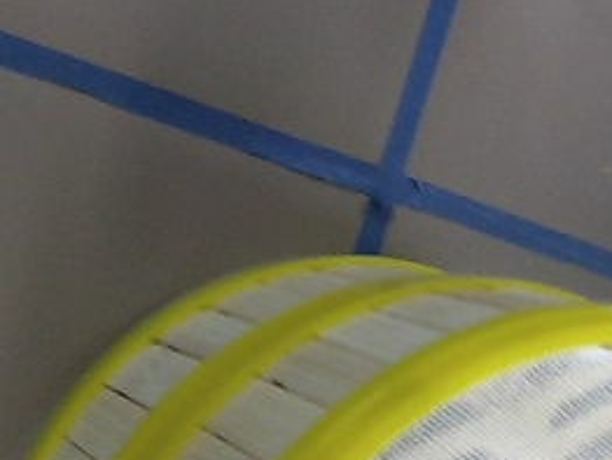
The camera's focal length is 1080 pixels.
I want to know how far the spot at pixel (185, 99) is from the camera. (in inches)
12.7 inches from the camera.
Check: the spot at pixel (501, 127) nearer than 10 inches to camera? Answer yes or no.
No.
Give me the range from the camera to the spot at pixel (220, 73). (in inches)
That's 12.9 inches.
